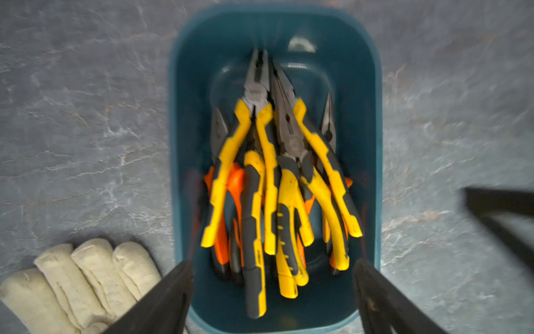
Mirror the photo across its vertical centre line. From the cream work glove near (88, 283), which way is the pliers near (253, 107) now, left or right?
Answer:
Left.
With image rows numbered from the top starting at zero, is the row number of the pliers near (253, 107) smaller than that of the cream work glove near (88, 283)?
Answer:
Yes.
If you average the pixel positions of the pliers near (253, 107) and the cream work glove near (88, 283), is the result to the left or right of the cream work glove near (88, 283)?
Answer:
Right.
